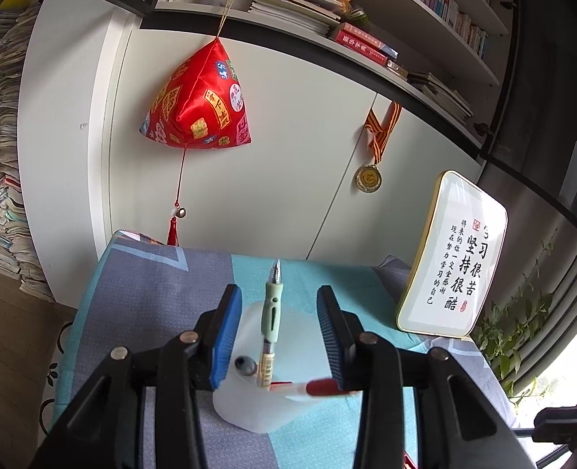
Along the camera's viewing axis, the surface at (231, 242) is 57.2cm out.
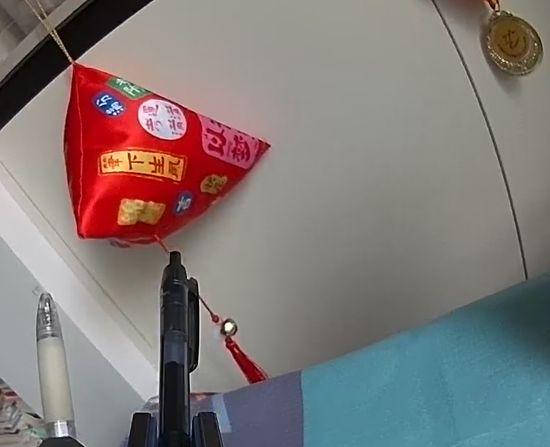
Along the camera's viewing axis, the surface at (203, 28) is 40.7cm out.
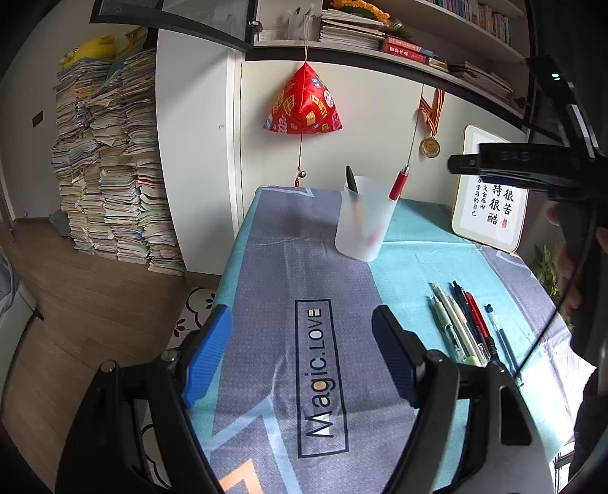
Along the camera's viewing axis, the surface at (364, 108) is 55.7cm out.
